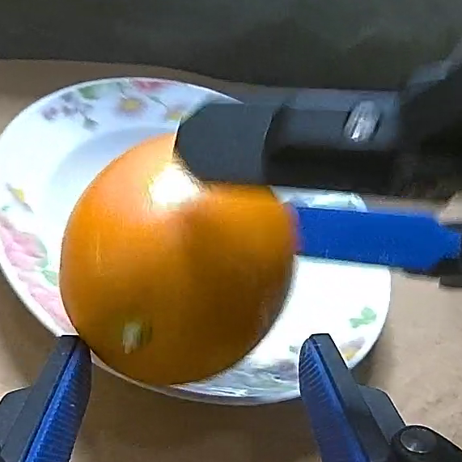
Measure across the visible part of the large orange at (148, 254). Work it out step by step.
Actual span ~ 5.1 cm
Endpoints: (72, 212), (271, 323)
Span in pixels = sqrt((271 - 72)**2 + (323 - 212)**2) = 228 px
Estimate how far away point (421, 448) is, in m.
0.070
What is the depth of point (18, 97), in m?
0.263
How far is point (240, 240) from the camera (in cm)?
10.2
